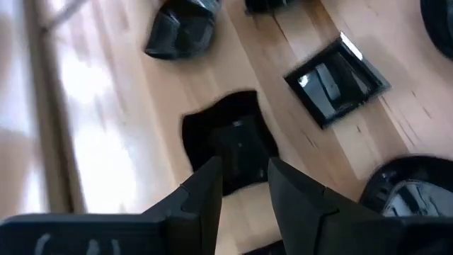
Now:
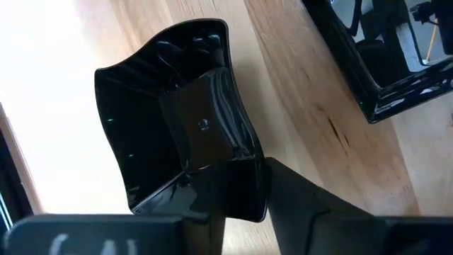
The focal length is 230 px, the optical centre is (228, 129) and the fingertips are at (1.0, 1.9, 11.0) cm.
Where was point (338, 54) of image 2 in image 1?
[306, 104]
